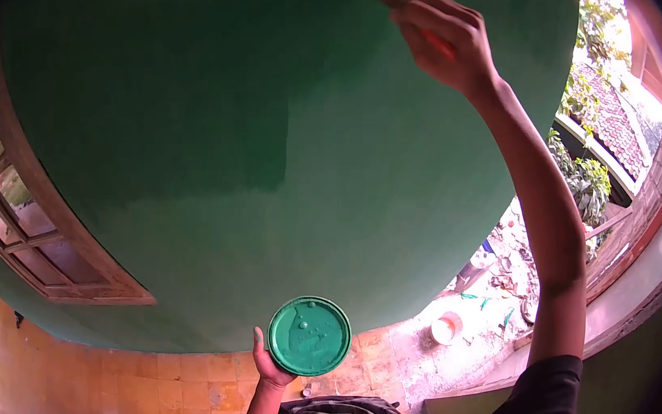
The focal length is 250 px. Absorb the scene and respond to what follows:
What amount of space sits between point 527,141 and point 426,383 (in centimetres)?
161.1

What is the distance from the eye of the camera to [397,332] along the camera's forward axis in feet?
4.750

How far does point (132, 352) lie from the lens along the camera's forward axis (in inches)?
41.81

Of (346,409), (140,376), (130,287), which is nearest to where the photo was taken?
(346,409)

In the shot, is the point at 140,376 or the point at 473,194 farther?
the point at 140,376

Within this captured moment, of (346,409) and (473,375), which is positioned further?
(473,375)

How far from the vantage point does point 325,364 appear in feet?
1.426

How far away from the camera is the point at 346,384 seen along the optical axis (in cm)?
119.9

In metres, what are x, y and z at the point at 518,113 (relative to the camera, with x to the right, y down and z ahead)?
(0.196, -0.098, 0.186)

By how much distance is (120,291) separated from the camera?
0.570m

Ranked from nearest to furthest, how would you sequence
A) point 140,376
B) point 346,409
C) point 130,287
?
1. point 346,409
2. point 130,287
3. point 140,376

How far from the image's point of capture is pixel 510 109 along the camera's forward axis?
7.34 inches

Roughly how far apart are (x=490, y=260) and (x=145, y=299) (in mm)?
1995

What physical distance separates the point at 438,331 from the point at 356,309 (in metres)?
0.757

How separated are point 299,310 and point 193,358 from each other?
127.9 centimetres

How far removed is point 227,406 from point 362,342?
942mm

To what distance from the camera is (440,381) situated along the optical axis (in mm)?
1197

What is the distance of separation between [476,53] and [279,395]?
2.079ft

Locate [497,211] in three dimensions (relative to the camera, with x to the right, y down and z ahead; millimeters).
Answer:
(568, 9, 701)

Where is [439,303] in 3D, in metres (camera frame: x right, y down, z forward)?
(0.818, 0.700, 1.599)

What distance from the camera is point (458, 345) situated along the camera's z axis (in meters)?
1.352

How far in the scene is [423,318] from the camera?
154.1 cm
